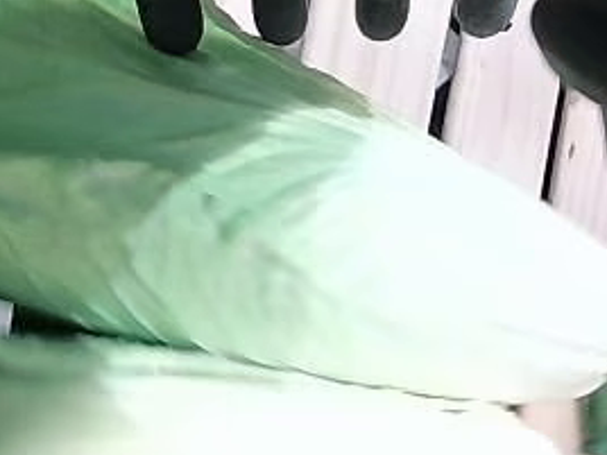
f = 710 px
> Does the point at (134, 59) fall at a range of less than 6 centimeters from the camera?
no
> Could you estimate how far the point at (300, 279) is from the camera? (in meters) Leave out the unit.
0.148
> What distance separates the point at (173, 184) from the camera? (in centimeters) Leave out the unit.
13.8
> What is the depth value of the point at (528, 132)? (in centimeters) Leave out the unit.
27.8
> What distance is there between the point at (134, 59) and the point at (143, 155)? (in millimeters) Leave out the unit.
24
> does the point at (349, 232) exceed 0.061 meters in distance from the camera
yes
